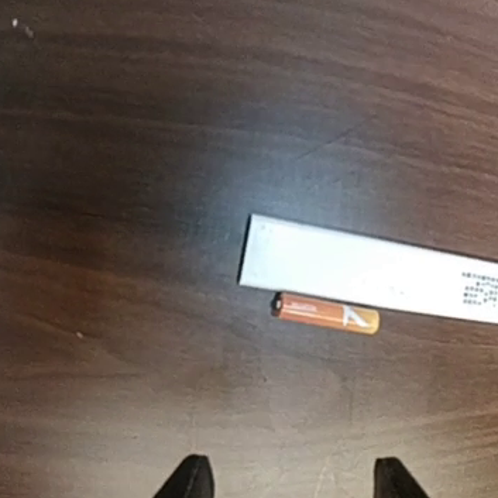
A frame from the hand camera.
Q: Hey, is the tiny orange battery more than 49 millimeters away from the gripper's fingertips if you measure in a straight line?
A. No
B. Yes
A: B
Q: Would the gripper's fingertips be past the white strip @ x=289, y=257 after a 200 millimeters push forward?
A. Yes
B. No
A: A
